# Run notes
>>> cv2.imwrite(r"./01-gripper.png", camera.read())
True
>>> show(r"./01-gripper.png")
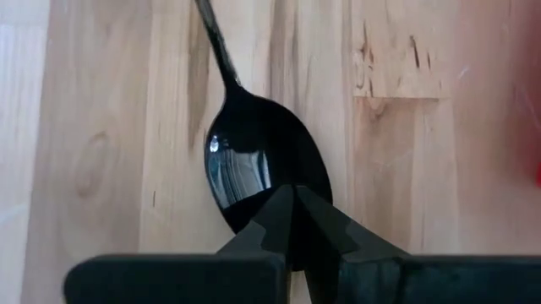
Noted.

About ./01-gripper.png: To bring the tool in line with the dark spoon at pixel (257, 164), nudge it left.
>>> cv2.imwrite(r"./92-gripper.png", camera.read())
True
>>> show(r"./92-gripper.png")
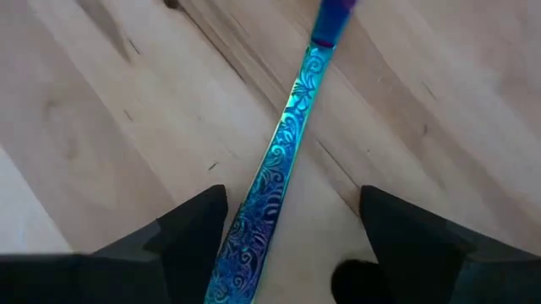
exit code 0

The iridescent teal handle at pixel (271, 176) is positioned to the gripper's left.
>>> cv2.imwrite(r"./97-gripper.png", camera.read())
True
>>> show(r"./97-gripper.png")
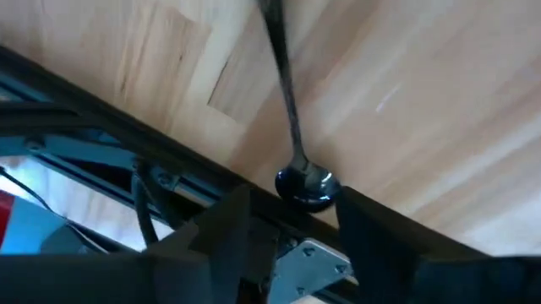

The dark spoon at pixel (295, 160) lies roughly 8 cm from the fingertips.
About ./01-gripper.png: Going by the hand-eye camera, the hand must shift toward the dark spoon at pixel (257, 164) up.
